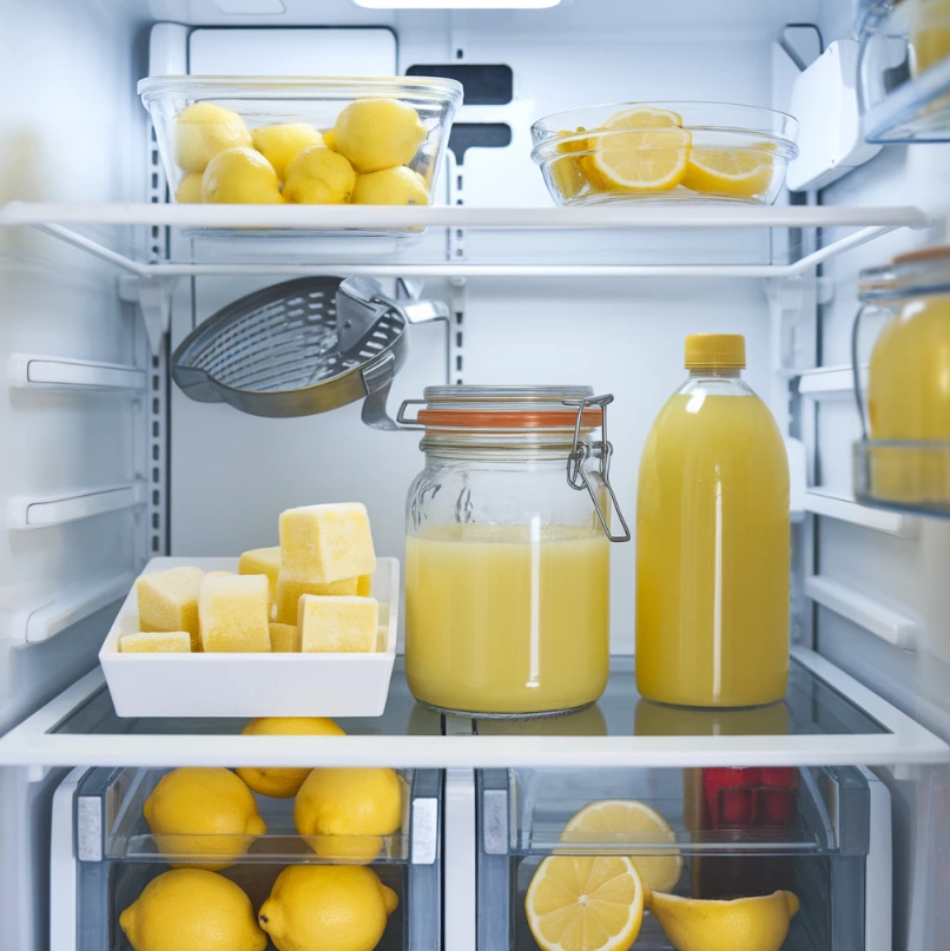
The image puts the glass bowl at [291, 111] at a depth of 98 cm.
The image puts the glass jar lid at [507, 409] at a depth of 94 cm.
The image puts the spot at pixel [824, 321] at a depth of 113 cm.
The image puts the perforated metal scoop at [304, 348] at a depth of 109 cm.
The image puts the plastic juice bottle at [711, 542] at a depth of 97 cm.
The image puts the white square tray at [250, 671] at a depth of 90 cm.
